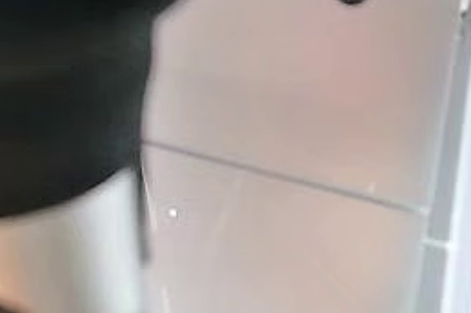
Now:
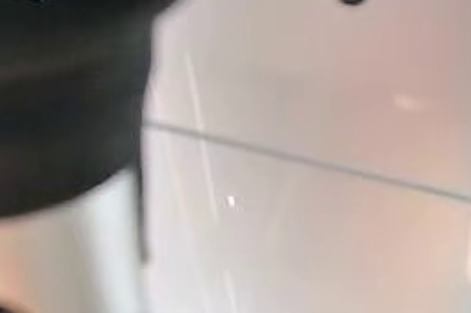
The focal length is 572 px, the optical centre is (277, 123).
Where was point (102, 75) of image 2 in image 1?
on the gripper
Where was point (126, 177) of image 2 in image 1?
on the gripper
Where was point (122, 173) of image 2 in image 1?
on the gripper
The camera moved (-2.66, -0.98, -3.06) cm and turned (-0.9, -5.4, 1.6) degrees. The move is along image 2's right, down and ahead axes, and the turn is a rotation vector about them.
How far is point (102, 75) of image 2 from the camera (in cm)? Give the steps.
Same point in image 1: it moves with the camera, so can't triangulate
Depth ≈ 6.4 cm
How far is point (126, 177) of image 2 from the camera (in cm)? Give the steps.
Same point in image 1: it moves with the camera, so can't triangulate
Depth ≈ 7.4 cm
